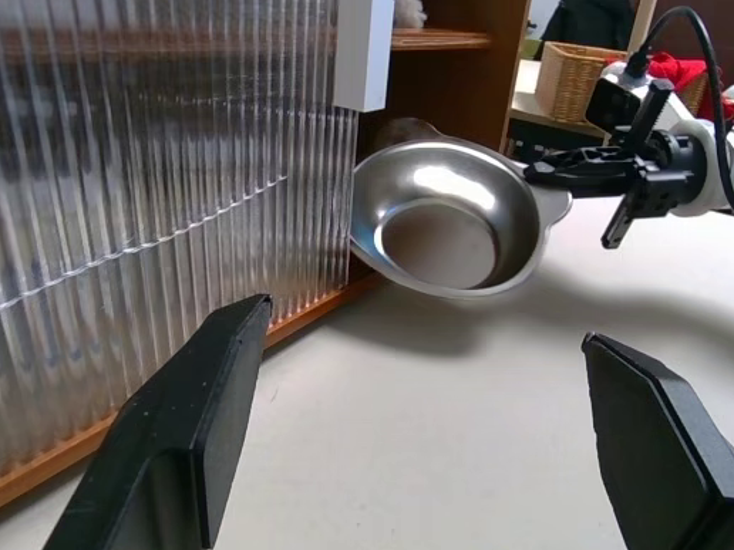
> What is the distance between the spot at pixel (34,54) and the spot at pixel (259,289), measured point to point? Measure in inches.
5.7
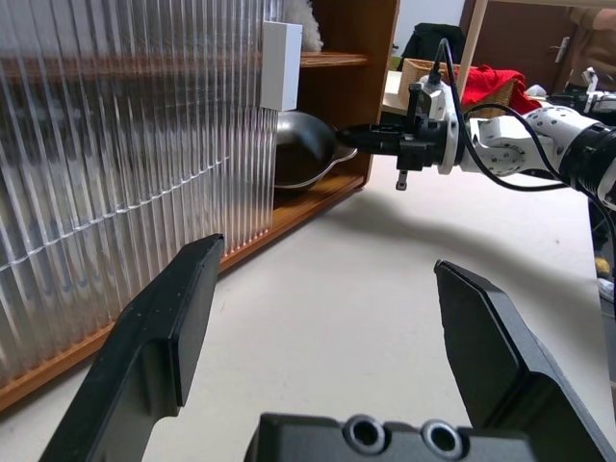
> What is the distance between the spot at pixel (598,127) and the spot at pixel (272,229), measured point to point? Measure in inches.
12.3
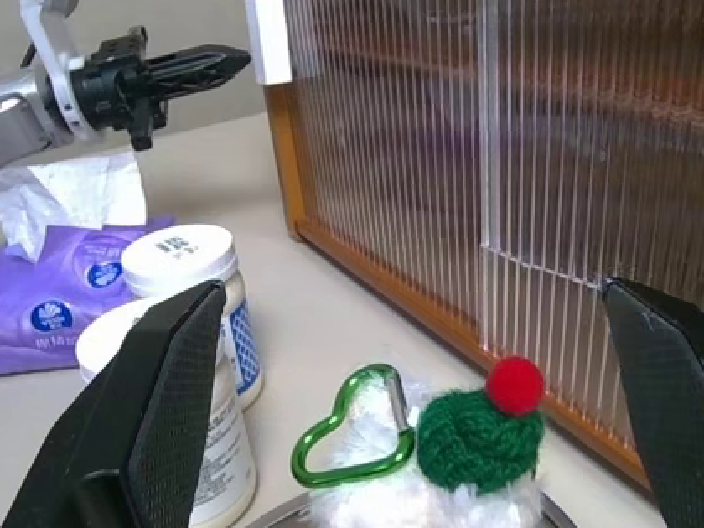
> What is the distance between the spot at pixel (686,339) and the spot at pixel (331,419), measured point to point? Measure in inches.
5.3
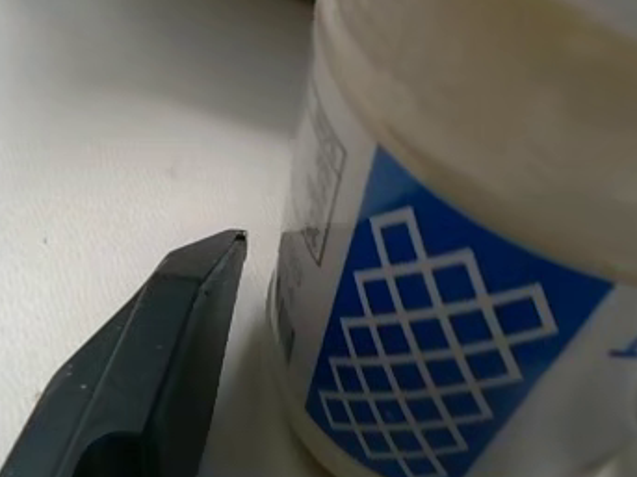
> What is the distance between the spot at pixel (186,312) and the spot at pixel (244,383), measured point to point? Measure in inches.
1.1
